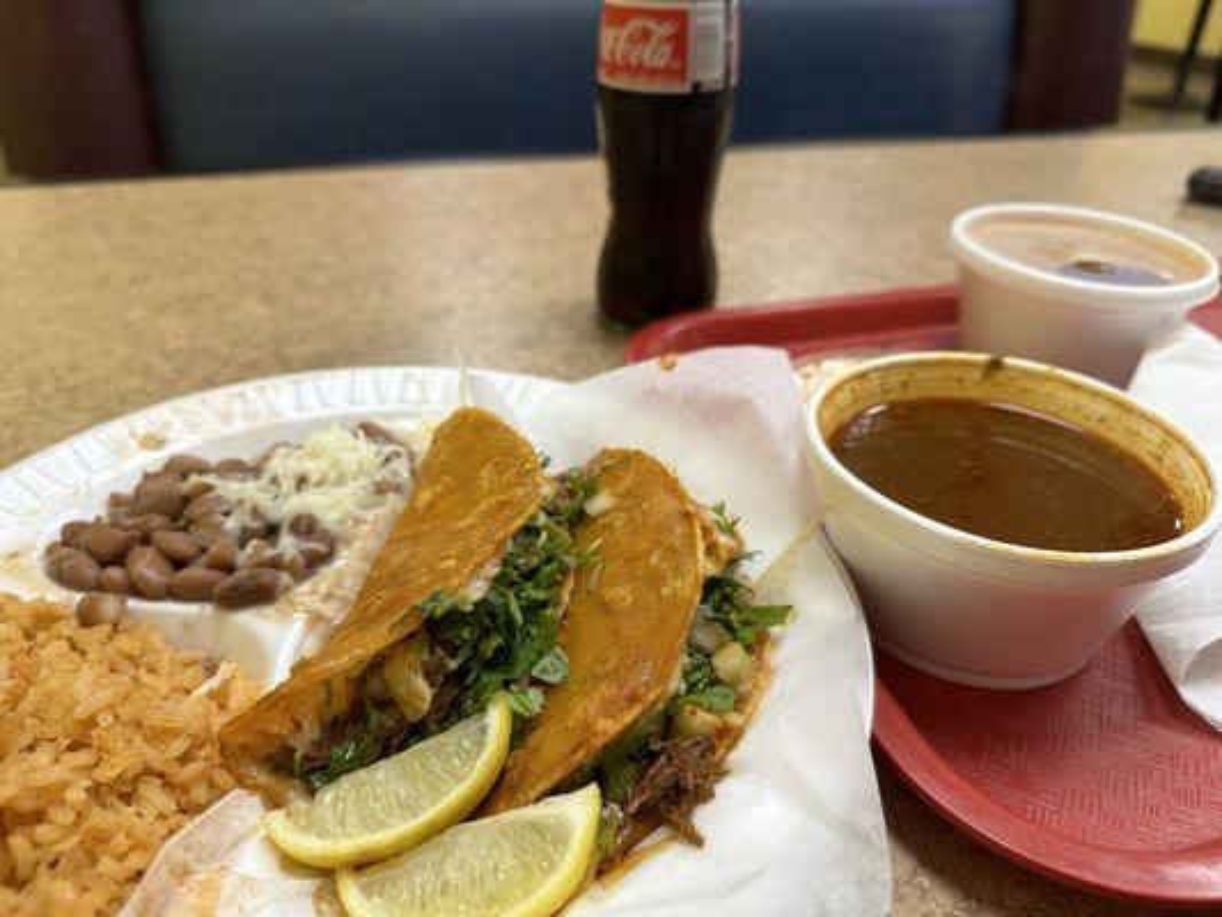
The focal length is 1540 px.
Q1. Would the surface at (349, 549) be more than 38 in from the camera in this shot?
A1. no

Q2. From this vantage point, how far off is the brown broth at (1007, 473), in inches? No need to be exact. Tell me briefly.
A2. 15 in.

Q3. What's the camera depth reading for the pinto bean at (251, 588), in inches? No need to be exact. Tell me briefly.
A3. Approximately 16 in.

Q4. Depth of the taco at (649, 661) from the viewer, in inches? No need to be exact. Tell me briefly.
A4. Maybe 14 in.

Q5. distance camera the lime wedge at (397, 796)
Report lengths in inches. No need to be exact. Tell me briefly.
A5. 13 in, roughly.

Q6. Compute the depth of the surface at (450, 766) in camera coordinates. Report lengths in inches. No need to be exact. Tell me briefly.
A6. Its depth is about 13 in.

